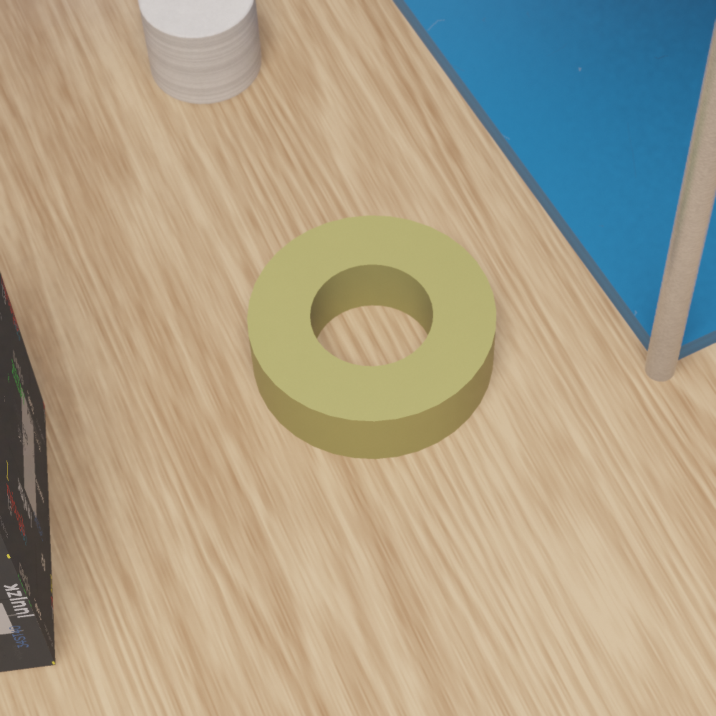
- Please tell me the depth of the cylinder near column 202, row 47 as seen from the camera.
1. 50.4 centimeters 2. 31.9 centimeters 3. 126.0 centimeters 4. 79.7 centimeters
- 1
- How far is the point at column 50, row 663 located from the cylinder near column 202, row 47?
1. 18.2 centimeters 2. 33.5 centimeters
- 1
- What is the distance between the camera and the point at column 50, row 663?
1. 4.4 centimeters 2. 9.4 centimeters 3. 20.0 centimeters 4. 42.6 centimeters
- 4
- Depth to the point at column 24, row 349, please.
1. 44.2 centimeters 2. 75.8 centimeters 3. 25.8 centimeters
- 1
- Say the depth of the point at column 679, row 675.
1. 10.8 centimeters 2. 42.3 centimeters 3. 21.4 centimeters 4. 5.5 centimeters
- 2
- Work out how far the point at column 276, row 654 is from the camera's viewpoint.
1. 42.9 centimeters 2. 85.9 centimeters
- 1
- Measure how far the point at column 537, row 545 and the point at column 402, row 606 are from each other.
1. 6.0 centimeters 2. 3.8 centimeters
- 2
